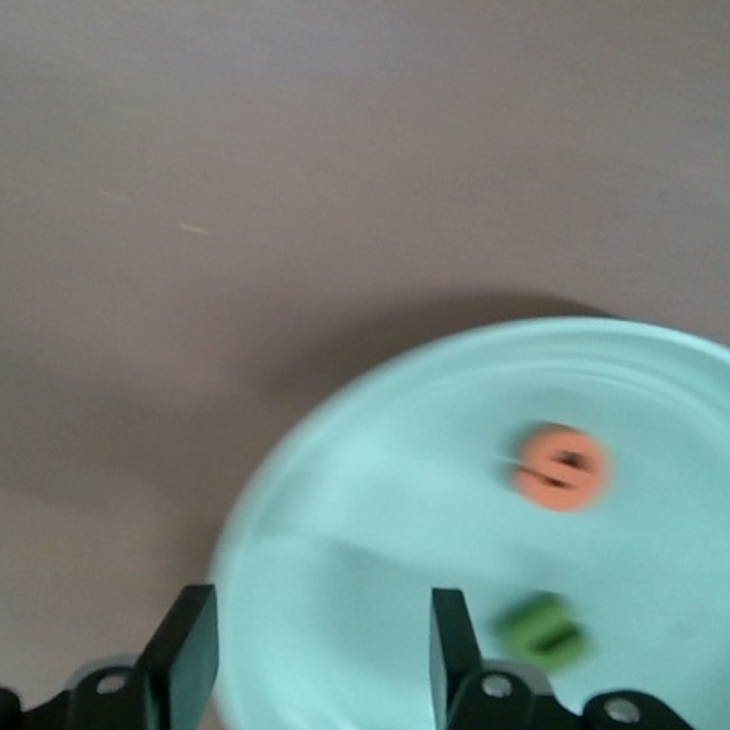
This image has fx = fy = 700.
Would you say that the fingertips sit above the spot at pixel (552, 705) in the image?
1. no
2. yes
2
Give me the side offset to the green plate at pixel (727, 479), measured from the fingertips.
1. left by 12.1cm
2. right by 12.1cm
2
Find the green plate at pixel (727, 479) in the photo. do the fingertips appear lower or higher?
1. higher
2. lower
2
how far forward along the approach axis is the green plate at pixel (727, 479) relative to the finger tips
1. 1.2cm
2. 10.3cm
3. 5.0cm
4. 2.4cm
3
